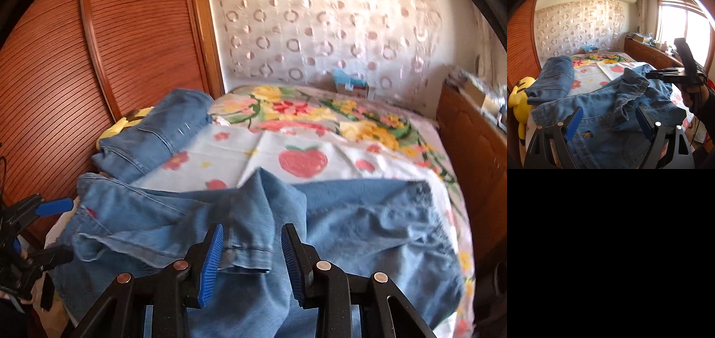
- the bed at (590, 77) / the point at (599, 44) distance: 1869 millimetres
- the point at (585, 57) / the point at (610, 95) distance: 1177 millimetres
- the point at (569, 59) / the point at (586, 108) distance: 288 millimetres
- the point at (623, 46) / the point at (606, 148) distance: 2402 millimetres
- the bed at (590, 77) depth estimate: 338 millimetres
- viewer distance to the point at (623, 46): 2086 millimetres
